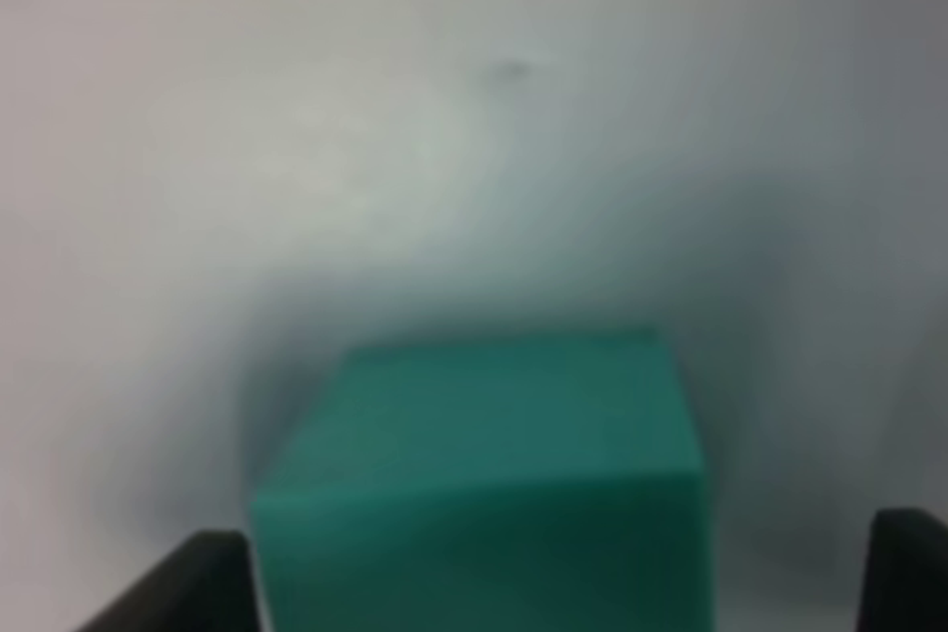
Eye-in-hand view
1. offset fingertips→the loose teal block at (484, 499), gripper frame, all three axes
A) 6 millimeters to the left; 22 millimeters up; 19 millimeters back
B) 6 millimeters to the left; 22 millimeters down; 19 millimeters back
A) 6 millimeters to the left; 22 millimeters up; 19 millimeters back
